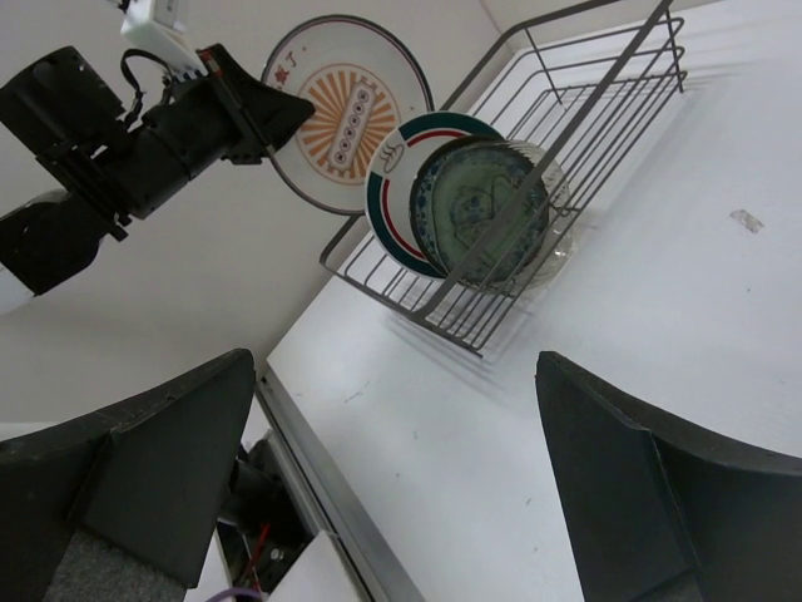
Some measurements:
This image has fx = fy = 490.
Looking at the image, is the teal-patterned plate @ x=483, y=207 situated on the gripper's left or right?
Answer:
right
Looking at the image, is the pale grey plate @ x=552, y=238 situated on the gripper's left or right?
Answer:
right
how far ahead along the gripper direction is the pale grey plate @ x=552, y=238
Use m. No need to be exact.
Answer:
roughly 0.28 m
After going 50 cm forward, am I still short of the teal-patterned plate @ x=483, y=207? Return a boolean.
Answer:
false
